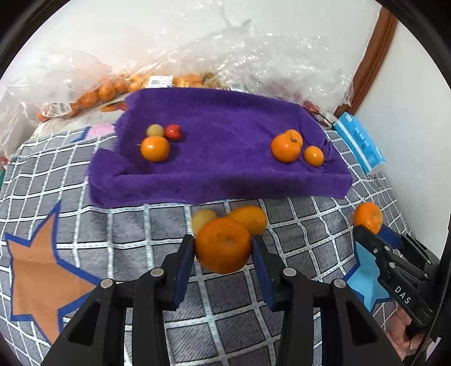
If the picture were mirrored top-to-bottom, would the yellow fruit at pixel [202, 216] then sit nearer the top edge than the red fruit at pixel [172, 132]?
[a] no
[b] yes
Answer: b
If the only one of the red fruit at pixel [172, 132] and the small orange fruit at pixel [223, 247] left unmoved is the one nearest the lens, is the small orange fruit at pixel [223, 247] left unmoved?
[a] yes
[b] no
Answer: a
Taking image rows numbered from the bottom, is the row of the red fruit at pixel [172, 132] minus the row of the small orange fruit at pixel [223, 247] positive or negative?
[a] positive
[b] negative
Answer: a
